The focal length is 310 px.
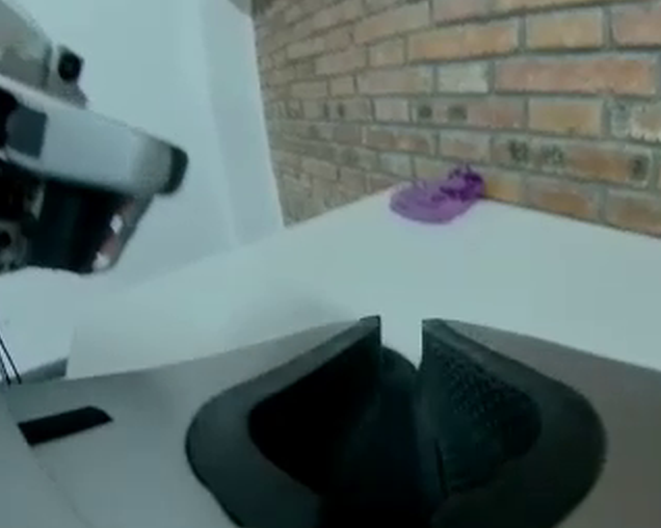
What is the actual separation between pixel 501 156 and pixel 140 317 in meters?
0.56

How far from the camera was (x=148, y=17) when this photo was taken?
94.6cm

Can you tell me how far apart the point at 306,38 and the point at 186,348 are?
0.83m

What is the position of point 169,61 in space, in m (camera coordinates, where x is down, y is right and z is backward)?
(-0.754, -0.694, -1.059)

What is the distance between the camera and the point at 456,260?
368mm

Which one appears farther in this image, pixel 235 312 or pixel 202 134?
pixel 202 134

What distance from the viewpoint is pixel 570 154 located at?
333 mm

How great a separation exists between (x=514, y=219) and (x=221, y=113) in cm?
117.3

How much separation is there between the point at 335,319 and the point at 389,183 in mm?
455

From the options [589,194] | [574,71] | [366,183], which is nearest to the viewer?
[574,71]

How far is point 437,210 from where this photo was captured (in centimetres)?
45.4

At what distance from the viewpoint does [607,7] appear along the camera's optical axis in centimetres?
19.3

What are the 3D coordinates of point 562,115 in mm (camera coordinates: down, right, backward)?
(-187, 313, -316)

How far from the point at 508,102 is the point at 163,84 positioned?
129.0 centimetres

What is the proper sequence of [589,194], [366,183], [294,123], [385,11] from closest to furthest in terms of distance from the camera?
[589,194] → [385,11] → [366,183] → [294,123]

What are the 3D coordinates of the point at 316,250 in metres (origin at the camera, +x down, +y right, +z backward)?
(-0.018, -0.019, -0.456)

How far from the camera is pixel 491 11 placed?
319 mm

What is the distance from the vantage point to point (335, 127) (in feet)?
2.61

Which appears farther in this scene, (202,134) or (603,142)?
(202,134)

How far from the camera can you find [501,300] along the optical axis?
29.6cm

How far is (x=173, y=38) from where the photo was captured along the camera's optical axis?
1016 millimetres

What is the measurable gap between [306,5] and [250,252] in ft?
2.36

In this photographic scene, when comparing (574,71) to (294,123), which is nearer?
(574,71)
